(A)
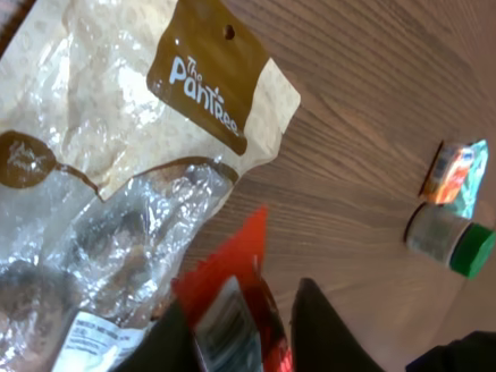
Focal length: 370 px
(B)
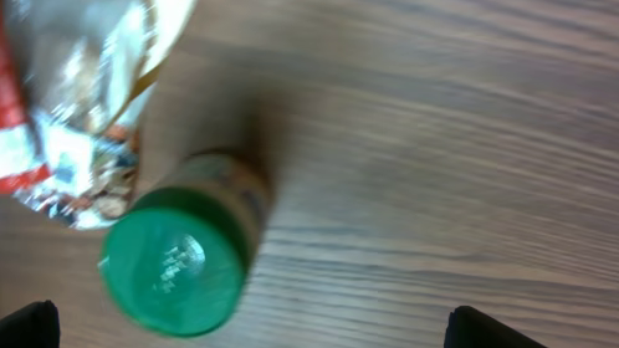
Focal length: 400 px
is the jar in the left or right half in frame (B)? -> Left.
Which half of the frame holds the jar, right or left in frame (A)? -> Right.
